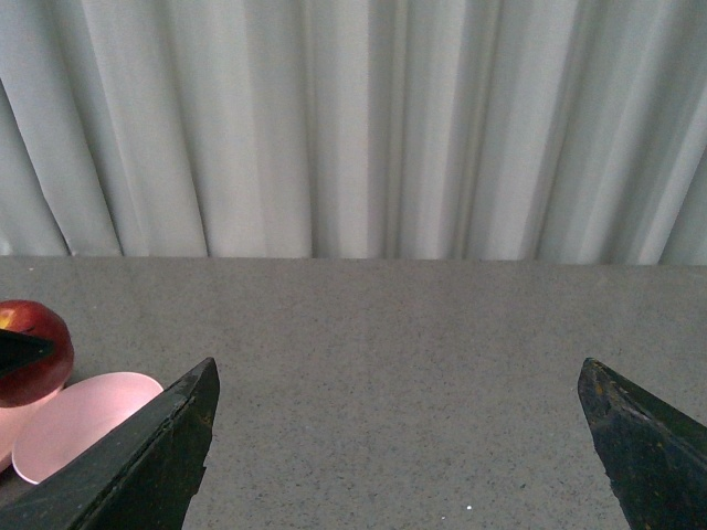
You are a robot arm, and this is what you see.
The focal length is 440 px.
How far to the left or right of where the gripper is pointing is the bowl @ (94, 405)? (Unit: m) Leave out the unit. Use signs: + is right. -0.269
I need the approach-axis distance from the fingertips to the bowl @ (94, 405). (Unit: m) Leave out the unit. 0.233
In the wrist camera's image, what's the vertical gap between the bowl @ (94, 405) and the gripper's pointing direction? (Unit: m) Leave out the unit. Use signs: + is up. -0.267
